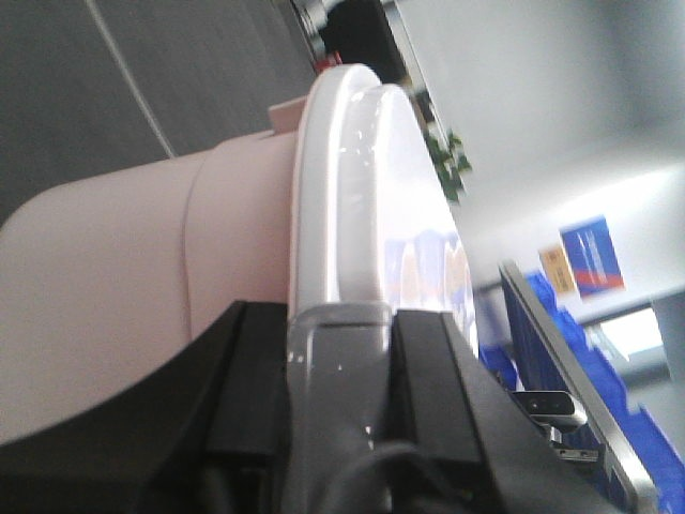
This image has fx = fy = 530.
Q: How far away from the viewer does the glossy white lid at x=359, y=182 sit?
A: 116 mm
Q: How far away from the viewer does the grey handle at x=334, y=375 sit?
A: 96 mm
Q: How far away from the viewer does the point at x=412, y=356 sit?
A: 95 mm
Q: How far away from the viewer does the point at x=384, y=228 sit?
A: 118 mm
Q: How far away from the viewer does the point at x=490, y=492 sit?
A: 67 mm
